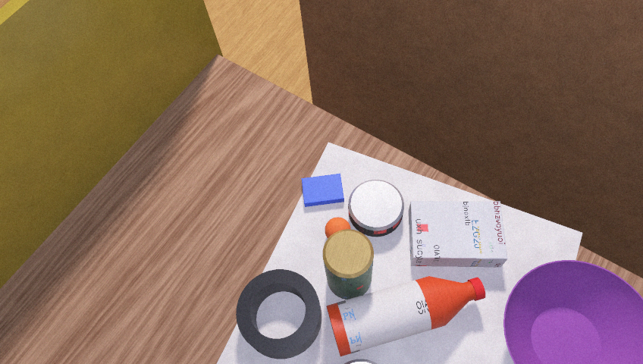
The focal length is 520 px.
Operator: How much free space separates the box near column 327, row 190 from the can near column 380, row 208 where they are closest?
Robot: 1.0 cm
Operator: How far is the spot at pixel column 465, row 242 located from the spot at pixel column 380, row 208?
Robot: 13.2 cm
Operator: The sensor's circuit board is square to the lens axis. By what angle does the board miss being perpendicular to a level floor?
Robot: 64 deg
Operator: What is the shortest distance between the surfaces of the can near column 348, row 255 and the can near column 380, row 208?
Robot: 3.9 cm
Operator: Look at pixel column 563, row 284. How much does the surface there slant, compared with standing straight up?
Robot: 43 deg
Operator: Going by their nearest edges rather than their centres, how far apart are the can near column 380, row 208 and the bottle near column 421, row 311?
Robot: 8.6 cm
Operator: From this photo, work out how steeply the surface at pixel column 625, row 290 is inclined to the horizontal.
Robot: 59 deg
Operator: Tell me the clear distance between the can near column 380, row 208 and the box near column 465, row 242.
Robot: 0.9 cm
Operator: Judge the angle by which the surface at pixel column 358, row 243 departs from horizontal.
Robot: 0 deg
